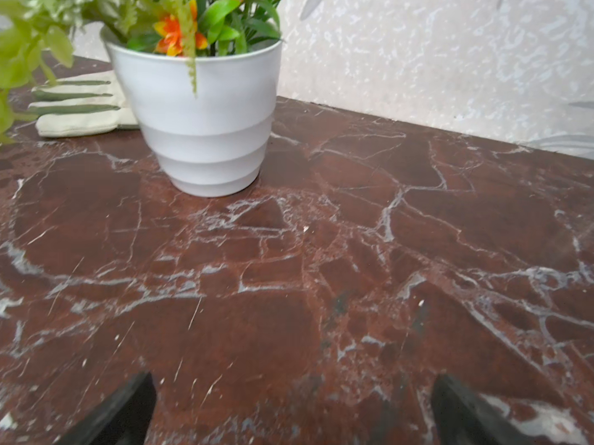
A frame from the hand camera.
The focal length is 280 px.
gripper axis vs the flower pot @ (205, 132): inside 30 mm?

no

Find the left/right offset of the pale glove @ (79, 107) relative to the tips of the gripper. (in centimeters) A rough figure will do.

left 24 cm

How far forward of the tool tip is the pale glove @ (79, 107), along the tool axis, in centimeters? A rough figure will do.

29 cm

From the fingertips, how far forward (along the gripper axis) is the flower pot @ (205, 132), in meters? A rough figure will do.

0.15 m

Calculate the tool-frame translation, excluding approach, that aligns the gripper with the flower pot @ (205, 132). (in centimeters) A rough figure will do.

left 6 cm; up 5 cm

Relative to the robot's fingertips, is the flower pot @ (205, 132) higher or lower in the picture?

higher

